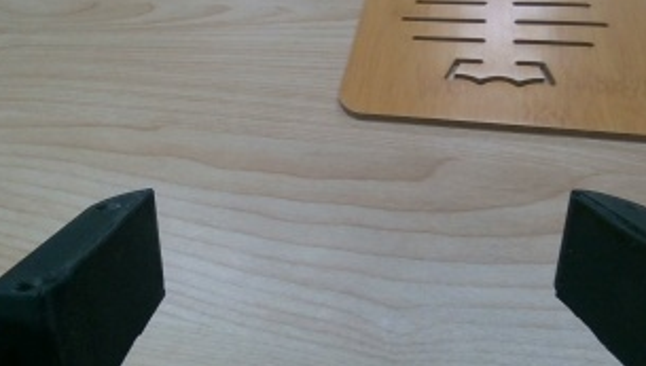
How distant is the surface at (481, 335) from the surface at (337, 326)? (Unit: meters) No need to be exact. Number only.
0.05

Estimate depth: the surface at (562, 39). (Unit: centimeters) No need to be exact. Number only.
22

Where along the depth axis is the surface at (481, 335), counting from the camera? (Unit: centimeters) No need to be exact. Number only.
15

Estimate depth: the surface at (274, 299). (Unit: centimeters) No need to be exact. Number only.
16

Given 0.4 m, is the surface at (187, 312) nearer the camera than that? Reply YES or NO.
YES

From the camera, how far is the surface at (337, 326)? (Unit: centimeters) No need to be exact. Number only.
16

